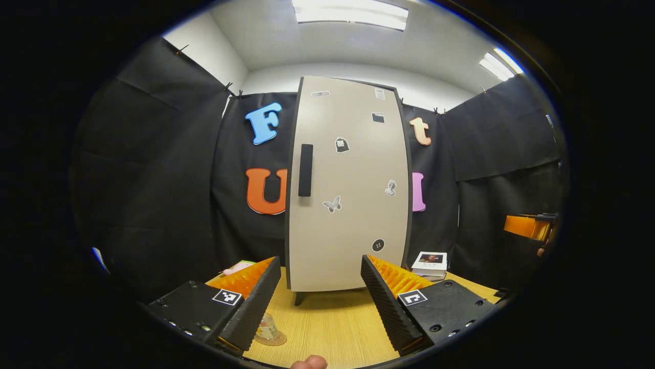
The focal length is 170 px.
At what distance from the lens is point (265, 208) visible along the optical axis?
0.869 meters

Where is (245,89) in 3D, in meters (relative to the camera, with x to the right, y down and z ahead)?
(-0.914, -1.240, 1.400)

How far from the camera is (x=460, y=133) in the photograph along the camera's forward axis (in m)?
0.837

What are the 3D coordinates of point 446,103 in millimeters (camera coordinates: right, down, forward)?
(1245, -961, 1137)

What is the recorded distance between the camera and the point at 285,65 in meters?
1.440

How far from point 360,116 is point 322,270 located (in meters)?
0.509

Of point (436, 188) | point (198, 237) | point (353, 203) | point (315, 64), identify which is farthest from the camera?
point (315, 64)

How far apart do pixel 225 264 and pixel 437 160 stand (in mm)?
1692

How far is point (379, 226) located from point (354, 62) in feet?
6.536

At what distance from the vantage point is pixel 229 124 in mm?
917

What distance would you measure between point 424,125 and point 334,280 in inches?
49.68

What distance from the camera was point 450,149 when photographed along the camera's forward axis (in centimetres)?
96.9

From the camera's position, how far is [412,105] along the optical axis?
1.150 metres

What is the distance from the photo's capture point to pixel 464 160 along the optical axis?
0.837 metres

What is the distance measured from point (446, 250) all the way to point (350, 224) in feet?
3.518

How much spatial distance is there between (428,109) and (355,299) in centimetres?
157.4

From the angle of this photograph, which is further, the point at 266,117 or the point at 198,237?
the point at 266,117

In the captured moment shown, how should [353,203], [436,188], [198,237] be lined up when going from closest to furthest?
[353,203], [198,237], [436,188]

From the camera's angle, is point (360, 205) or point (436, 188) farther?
point (436, 188)

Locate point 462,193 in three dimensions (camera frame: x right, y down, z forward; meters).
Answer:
(0.968, 0.068, 0.863)

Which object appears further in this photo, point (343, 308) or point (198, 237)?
point (198, 237)

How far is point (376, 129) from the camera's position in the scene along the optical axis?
0.456 meters

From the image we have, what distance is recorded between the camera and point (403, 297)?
0.064 m
